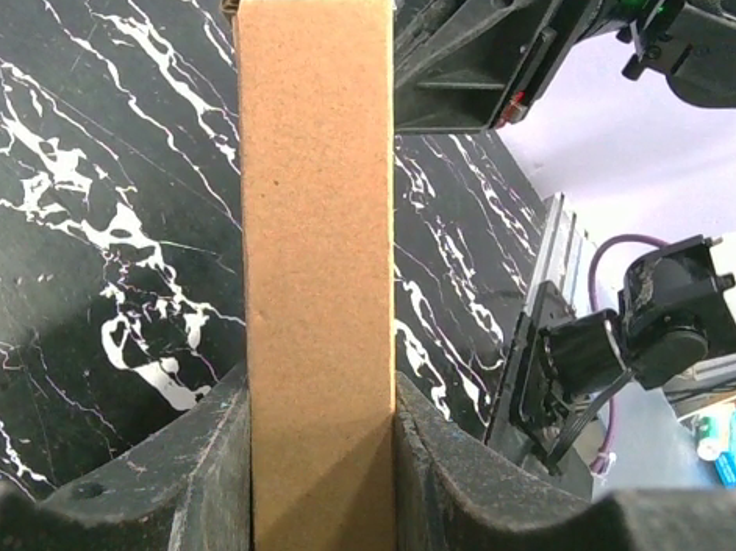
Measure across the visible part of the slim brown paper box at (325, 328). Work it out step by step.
Physical span ≈ 2.7 cm
Edge pixels: (248, 329), (390, 328)
Span in pixels = √((390 − 248)² + (329 − 328)²) = 142 px
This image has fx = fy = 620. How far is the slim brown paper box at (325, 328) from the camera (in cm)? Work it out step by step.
Distance from the camera = focal length × physical span / span in pixels = 620 × 2.7 / 142 = 11.8 cm
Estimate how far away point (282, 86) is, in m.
0.110
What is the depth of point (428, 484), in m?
0.087
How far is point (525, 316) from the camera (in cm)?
53.2
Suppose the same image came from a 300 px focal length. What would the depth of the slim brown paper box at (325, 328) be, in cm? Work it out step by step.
Distance from the camera = focal length × physical span / span in pixels = 300 × 2.7 / 142 = 5.7 cm
